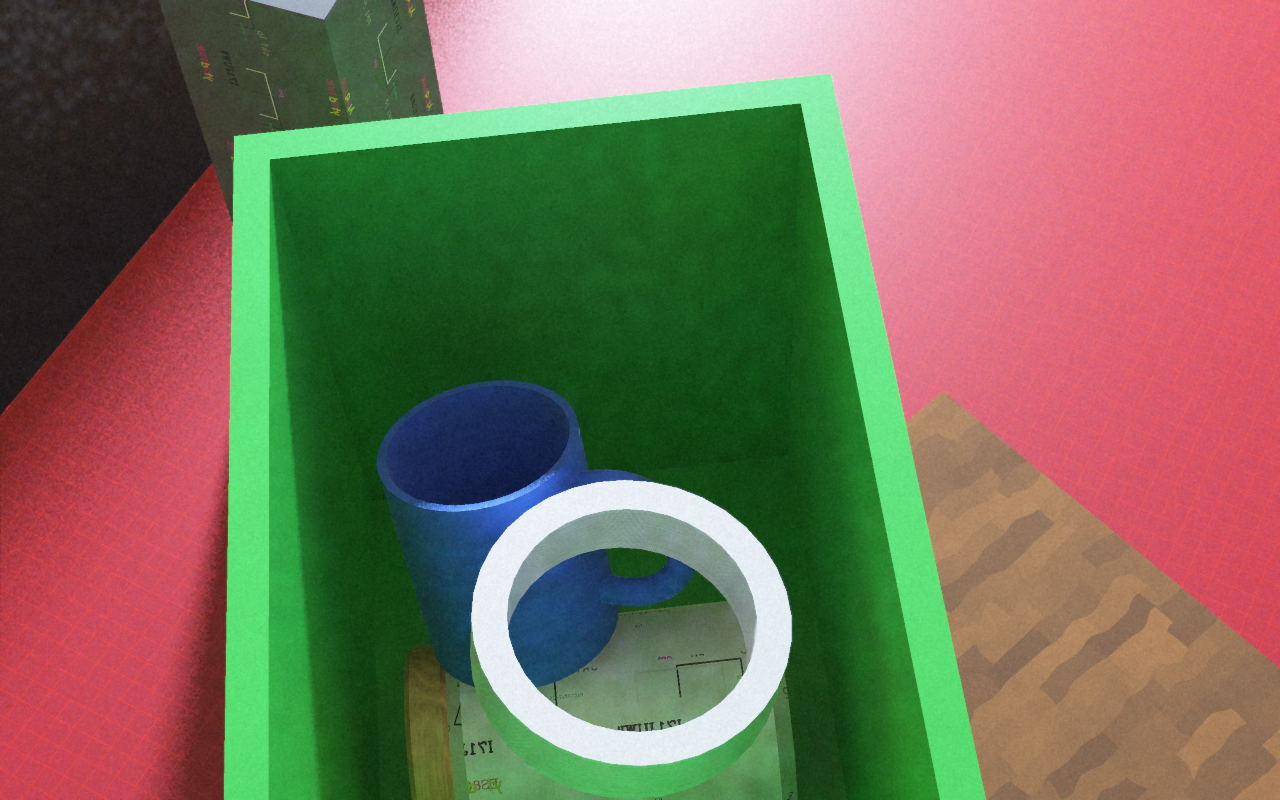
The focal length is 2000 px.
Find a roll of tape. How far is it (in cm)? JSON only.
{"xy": [683, 541], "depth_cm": 63.5}
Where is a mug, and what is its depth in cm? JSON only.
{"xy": [454, 541], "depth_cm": 64.2}
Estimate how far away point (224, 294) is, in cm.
90.6
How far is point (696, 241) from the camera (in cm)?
71.7
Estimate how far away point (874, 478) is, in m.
0.582
